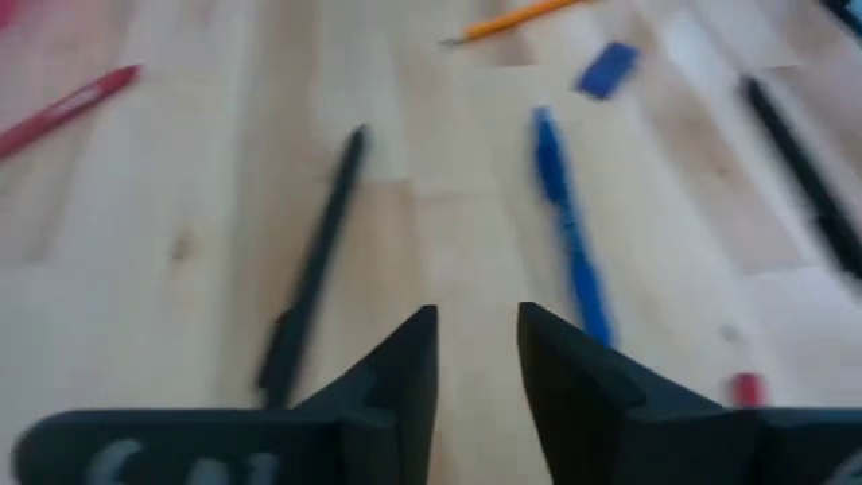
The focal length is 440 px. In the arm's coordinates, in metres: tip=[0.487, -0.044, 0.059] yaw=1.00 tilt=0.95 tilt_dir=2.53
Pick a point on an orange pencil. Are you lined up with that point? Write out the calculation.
Orange pencil: at (486, 27)
Spot straight below the gripper: (456, 388)
Offset right in the picture: about 0.023 m
Offset up in the picture: about 0.211 m
Picture right, in the arm's axes = (cos(yaw), sin(yaw)) = (cos(1.00), sin(1.00)) = (0.540, 0.841)
Picture up, in the arm's axes = (-sin(yaw), cos(yaw)) = (-0.841, 0.540)
Move = offset right * picture right + offset up * picture up = 0.023 * (0.540, 0.841) + 0.211 * (-0.841, 0.540) = (-0.165, 0.133) m
New position = tip + move = (0.487, -0.044) + (-0.165, 0.133) = (0.322, 0.089) m
Distance to move = sqrt((-0.165)^2 + 0.133^2) = 0.212 m
Lined up (within 0.02 m)? 0.212 >= 0.02, so no
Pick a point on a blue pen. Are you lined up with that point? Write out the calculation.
Blue pen: at (560, 194)
Spot straight below the gripper: (456, 388)
Offset right in the picture: about 0.048 m
Offset up in the picture: about 0.084 m
Picture right, in the arm's axes = (cos(yaw), sin(yaw)) = (cos(1.00), sin(1.00)) = (0.540, 0.841)
Picture up, in the arm's axes = (-sin(yaw), cos(yaw)) = (-0.841, 0.540)
Move = offset right * picture right + offset up * picture up = 0.048 * (0.540, 0.841) + 0.084 * (-0.841, 0.540) = (-0.045, 0.086) m
New position = tip + move = (0.487, -0.044) + (-0.045, 0.086) = (0.442, 0.042) m
Distance to move = sqrt((-0.045)^2 + 0.086^2) = 0.097 m
Lined up (within 0.02 m)? 0.097 >= 0.02, so no
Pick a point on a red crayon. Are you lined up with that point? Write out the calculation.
Red crayon: at (97, 92)
Spot straight below the gripper: (456, 388)
Offset right in the picture: about -0.179 m
Offset up in the picture: about 0.142 m
Picture right, in the arm's axes = (cos(yaw), sin(yaw)) = (cos(1.00), sin(1.00)) = (0.540, 0.841)
Picture up, in the arm's axes = (-sin(yaw), cos(yaw)) = (-0.841, 0.540)
Move = offset right * picture right + offset up * picture up = -0.179 * (0.540, 0.841) + 0.142 * (-0.841, 0.540) = (-0.216, -0.074) m
New position = tip + move = (0.487, -0.044) + (-0.216, -0.074) = (0.271, -0.118) m
Distance to move = sqrt((-0.216)^2 + (-0.074)^2) = 0.228 m
Lined up (within 0.02 m)? 0.228 >= 0.02, so no
